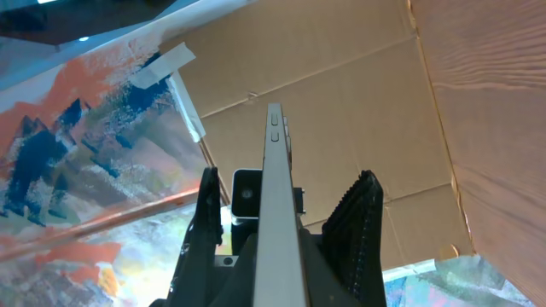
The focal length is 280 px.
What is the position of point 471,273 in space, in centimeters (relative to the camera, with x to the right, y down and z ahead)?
(55.5, 33.5, 75.6)

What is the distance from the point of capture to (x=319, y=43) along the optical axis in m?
0.669

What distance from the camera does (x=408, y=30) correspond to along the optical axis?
640 mm

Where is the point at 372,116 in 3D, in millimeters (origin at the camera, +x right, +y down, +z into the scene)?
(257, -90, 697)

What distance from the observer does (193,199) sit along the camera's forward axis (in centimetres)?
79.5

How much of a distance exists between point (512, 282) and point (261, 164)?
0.624 m

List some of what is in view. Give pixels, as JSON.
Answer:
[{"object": "phone", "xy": [275, 212]}]

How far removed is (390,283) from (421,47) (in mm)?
643

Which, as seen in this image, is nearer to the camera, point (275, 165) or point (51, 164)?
point (275, 165)

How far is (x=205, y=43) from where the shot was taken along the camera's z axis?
694 mm

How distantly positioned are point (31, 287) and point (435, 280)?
130.0 cm

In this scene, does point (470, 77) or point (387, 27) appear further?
point (387, 27)

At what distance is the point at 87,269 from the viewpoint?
90.1 centimetres

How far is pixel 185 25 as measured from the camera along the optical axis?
68.8cm

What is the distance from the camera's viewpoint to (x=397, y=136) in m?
0.702

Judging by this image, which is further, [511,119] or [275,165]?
[511,119]

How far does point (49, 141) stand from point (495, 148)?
3.634 ft

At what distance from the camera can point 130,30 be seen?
706mm
